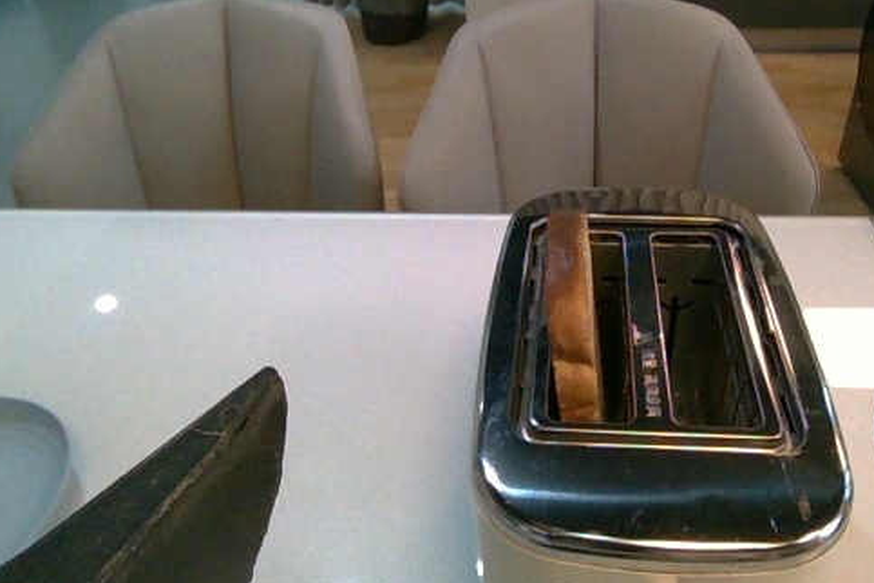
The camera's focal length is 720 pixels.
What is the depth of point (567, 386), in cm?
30.3
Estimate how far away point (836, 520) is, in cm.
25.4
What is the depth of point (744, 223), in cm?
41.2
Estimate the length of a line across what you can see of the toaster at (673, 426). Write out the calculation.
Physical span ≈ 14.4 cm
Endpoints: (476, 426), (836, 426)
Span in the image = 836 - 476 = 360 px
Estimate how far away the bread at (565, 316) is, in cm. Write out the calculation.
Physical span ≈ 1.9 cm
Endpoints: (549, 318), (594, 314)
Span in the image = √((594 - 549)² + (318 - 314)²) = 45 px
Distance = focal length × physical span / span in the image = 720 × 1.9 / 45 = 30.4 cm
